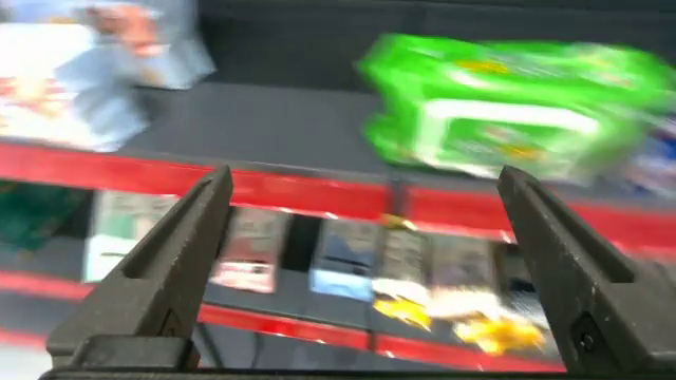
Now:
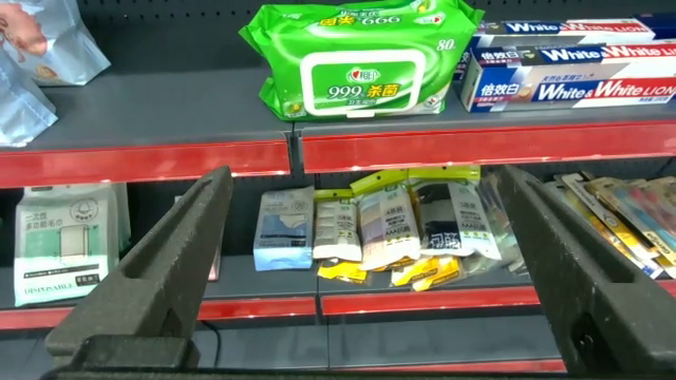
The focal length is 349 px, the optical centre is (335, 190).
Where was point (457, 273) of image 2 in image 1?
[537, 344]
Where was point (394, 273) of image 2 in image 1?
[460, 325]
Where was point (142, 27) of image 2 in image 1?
[244, 33]
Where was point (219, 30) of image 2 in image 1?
[322, 44]
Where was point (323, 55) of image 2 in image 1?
[464, 106]
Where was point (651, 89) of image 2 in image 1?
out of view
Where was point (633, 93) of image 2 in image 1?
out of view
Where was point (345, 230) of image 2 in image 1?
[413, 267]
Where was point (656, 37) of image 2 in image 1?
out of view
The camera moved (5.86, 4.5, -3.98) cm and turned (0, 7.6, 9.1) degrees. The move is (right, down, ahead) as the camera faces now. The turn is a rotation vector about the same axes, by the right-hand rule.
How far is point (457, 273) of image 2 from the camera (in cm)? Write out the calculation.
Match in image 1: (537, 344)
Lens distortion: small
With the camera's turn undone = (537, 344) rotated by (0, -7.6, -9.1) degrees = (499, 306)
Shift in x = 499 − 457 = 42 px
Pixels from centre = 499 − 335 = 164 px
Depth = (focal length × move right − pixels from centre × move ahead) / shift = (349 × 5.86 − 164 × (-3.98)) / 42 = (2045.14 − (-652.72)) / 42 = 2697.86 / 42 = 64.2 cm
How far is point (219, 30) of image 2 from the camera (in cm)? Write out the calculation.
Match in image 1: (322, 44)
Lens distortion: small
With the camera's turn undone = (322, 44) rotated by (0, -7.6, -9.1) degrees = (252, 49)
Shift in x = 252 − 219 = 33 px
Pixels from centre = 252 − 335 = -83 px
Depth = (focal length × move right − pixels from centre × move ahead) / shift = (349 × 5.86 − (-83) × (-3.98)) / 33 = (2045.14 − 330.34) / 33 = 1714.8 / 33 = 52.0 cm
